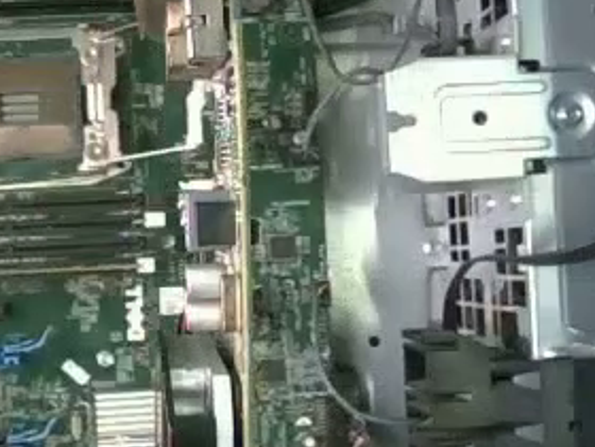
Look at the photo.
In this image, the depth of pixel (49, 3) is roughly 38.7 cm.
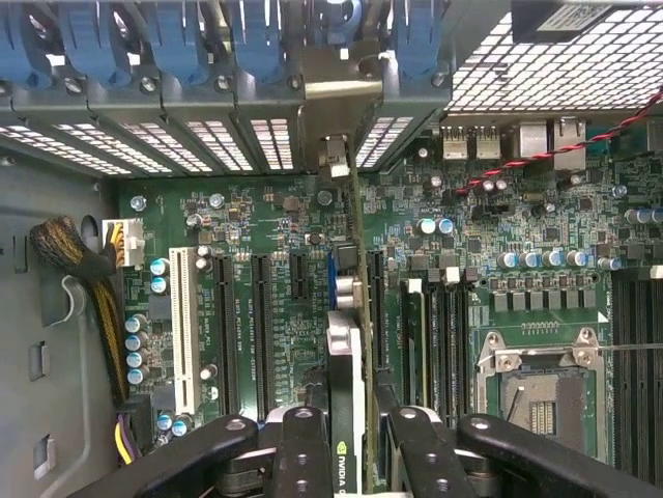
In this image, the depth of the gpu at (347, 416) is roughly 13.3 cm.
